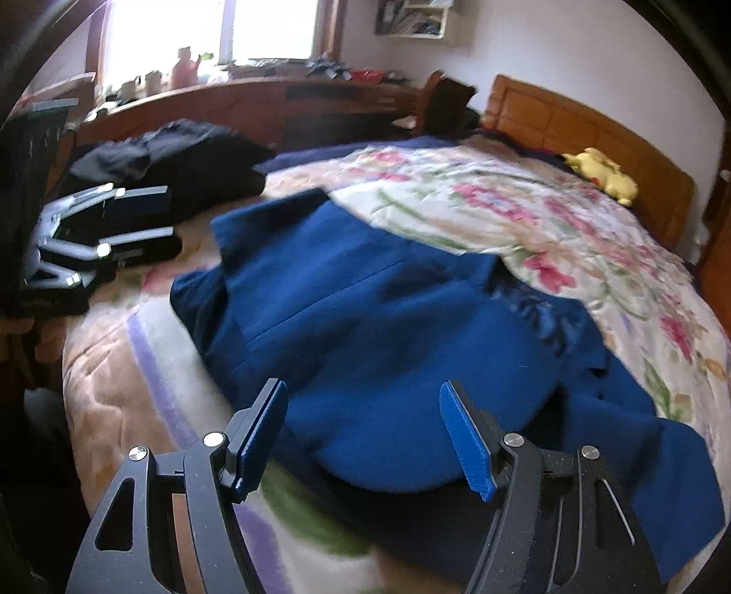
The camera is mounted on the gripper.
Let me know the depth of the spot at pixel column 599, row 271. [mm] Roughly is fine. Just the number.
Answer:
417
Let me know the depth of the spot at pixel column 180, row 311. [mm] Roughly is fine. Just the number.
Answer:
220
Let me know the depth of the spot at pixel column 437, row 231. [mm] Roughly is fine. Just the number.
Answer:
398
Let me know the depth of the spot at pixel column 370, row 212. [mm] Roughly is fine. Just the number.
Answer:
415
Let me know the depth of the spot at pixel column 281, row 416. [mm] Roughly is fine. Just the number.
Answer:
98
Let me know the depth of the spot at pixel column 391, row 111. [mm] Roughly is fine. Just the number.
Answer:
1426
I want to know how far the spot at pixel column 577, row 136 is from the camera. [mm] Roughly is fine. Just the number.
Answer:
1015
